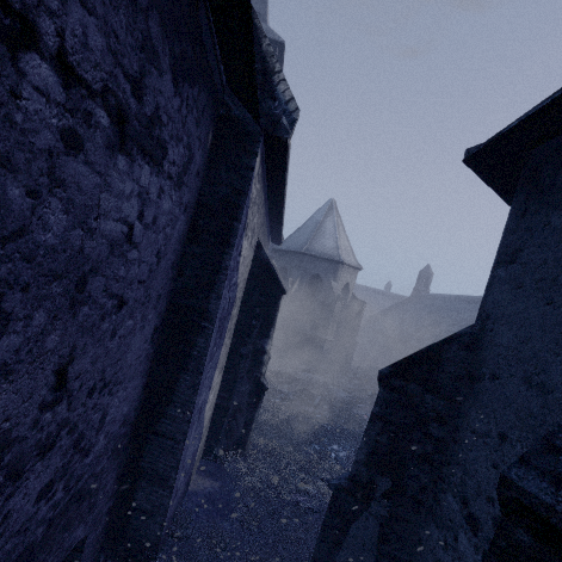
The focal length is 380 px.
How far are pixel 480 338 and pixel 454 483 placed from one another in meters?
1.84

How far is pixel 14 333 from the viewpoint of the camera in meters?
2.02

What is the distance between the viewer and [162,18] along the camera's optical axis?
9.99ft

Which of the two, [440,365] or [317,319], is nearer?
[440,365]

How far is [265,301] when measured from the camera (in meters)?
9.65

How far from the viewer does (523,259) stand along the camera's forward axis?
469 centimetres

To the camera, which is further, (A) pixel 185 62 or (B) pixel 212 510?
(B) pixel 212 510

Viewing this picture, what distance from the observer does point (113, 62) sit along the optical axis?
2.48 m

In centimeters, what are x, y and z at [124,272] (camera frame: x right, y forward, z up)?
(-141, 338, 6)

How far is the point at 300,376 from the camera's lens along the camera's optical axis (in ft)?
73.3

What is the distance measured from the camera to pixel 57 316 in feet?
7.93

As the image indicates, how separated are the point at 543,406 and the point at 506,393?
563 mm

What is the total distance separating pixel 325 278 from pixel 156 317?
22.2 meters

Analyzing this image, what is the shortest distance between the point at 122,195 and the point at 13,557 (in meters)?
2.84

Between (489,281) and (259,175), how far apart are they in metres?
3.79

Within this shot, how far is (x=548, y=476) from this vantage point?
223 cm

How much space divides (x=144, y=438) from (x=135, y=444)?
177 millimetres

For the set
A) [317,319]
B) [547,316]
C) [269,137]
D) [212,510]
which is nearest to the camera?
[547,316]

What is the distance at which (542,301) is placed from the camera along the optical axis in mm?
4132

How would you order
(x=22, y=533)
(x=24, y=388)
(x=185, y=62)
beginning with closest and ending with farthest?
(x=24, y=388)
(x=22, y=533)
(x=185, y=62)

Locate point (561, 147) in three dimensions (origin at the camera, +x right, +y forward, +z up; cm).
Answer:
(315, 467, 148)

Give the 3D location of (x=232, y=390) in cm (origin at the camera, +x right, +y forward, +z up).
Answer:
(-128, 958, -286)

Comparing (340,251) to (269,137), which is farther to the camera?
(340,251)
